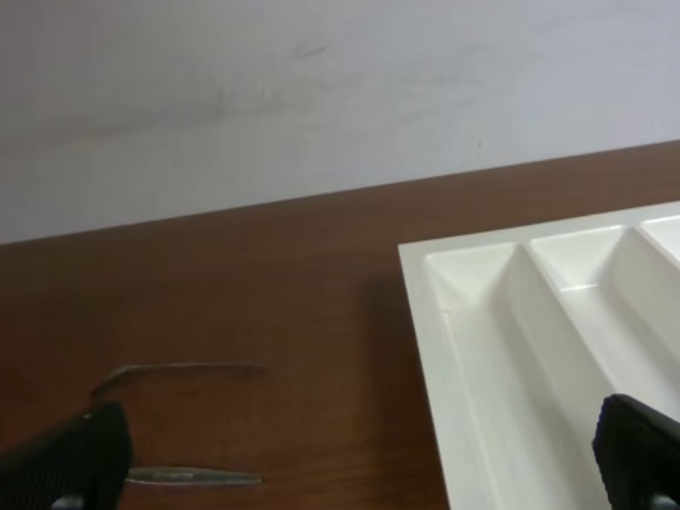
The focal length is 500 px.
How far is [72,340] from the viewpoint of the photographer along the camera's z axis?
0.458 meters

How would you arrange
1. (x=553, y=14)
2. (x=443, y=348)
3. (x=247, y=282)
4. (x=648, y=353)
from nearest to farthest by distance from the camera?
(x=443, y=348) → (x=648, y=353) → (x=247, y=282) → (x=553, y=14)

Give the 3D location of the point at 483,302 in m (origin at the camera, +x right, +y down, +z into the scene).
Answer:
(0.116, 0.038, 0.397)

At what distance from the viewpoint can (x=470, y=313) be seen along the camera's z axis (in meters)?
0.395

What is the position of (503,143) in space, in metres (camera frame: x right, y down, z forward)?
(0.200, -0.137, 0.596)

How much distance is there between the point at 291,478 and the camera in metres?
0.298

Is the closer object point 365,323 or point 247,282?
point 365,323

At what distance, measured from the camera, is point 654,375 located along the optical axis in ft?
1.040

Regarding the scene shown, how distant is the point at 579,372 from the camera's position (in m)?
0.290

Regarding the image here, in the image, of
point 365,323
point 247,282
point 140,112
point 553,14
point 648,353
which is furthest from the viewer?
point 140,112

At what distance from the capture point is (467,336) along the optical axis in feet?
1.233

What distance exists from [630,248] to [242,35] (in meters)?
0.439

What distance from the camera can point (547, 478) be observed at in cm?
27.1

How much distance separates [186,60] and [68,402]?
0.369m

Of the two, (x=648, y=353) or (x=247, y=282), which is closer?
(x=648, y=353)

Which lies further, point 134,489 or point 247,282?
point 247,282

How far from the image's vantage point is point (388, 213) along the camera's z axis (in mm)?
558

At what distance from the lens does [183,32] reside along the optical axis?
21.35 inches

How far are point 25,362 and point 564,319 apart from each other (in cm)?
43.6

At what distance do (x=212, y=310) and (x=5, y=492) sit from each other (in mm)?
399

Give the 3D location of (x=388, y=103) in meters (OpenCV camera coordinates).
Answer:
(0.057, -0.176, 0.575)

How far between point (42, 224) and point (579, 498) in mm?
669

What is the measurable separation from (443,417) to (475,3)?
0.455 metres
